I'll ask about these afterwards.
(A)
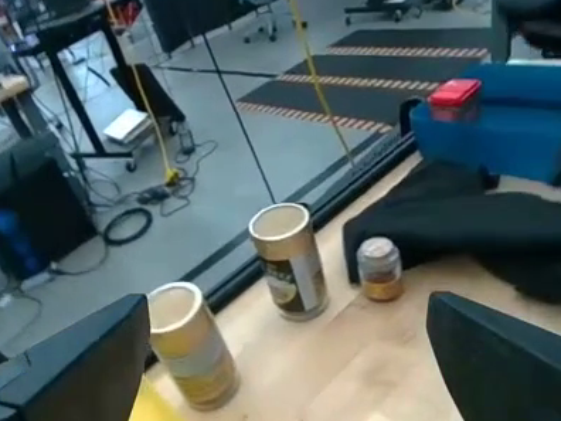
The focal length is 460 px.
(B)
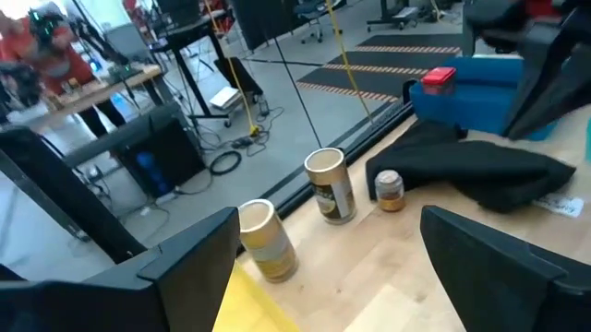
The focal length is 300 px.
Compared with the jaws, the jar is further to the right in the image.
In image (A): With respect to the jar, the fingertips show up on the left side of the frame.
